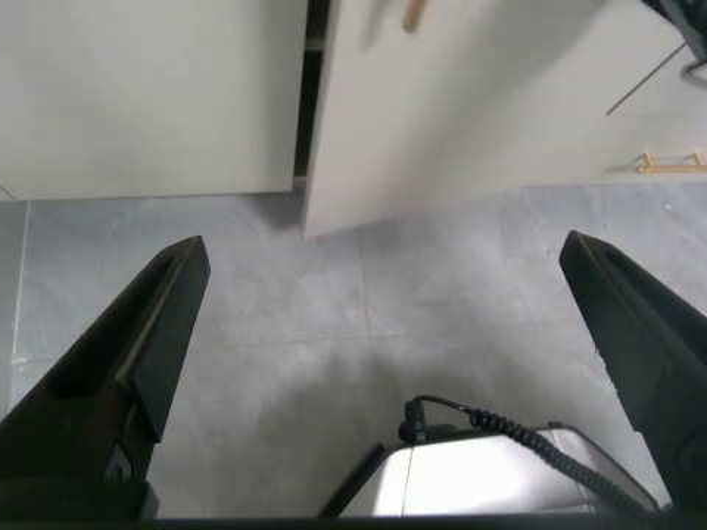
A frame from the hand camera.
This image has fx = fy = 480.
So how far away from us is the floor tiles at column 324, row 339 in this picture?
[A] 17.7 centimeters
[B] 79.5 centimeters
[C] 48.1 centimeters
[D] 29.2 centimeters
B
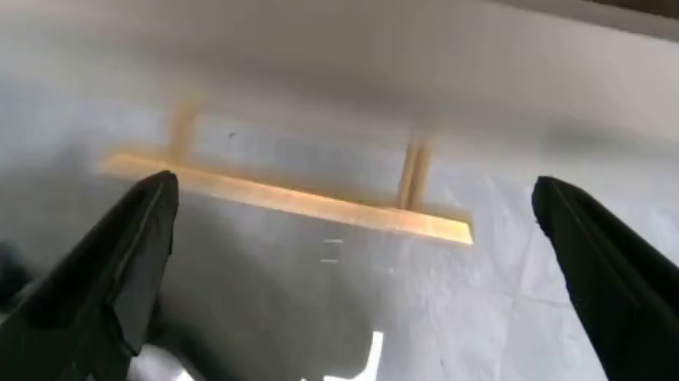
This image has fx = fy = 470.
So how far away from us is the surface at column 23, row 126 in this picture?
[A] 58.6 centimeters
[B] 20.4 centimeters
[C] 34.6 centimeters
A
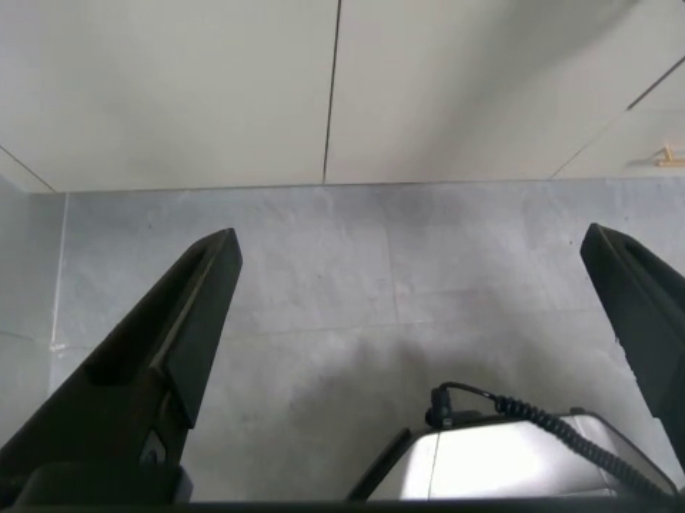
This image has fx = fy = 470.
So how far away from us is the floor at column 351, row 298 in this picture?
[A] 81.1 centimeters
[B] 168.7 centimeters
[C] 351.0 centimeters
A
